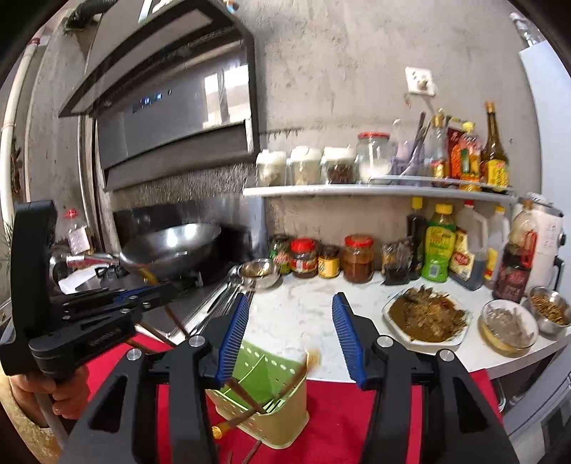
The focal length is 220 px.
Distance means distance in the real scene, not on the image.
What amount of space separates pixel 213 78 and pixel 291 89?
25.7 cm

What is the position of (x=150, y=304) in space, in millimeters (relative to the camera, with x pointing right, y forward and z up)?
(-117, 156, -51)

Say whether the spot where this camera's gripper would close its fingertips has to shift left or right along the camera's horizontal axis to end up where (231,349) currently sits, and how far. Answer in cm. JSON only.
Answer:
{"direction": "left", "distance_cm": 2.6}

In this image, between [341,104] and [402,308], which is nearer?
[402,308]

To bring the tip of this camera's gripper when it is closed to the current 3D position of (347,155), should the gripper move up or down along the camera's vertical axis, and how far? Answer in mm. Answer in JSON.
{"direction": "up", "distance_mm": 257}

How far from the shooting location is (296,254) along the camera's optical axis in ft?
2.191

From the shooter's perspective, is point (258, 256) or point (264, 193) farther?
point (258, 256)

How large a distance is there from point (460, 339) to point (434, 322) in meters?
0.077

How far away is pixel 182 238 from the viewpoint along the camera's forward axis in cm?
75.4

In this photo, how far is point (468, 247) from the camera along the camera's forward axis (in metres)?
0.486

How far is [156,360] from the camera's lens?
6.8 centimetres

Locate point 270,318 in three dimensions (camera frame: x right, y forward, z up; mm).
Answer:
(-42, 515, -182)

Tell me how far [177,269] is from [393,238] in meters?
0.643

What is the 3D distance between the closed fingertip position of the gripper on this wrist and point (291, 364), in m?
0.154

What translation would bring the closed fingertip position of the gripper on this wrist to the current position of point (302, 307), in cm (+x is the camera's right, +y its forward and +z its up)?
(3.8, 42.3, -12.6)

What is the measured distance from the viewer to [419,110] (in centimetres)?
47.5

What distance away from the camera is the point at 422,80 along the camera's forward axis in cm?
42.7

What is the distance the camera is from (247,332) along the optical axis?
471mm

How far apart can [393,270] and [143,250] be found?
84.1cm

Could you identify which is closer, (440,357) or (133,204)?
(440,357)

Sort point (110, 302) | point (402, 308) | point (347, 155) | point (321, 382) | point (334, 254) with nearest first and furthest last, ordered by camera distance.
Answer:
point (110, 302) → point (321, 382) → point (402, 308) → point (347, 155) → point (334, 254)

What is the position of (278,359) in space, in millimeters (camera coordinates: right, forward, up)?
(-12, 248, -144)

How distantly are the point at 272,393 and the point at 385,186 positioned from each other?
0.489m

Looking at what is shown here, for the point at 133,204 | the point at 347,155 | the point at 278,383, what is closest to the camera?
the point at 278,383

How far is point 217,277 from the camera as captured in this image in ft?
2.310

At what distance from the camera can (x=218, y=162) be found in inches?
26.15

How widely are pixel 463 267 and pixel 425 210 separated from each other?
215mm
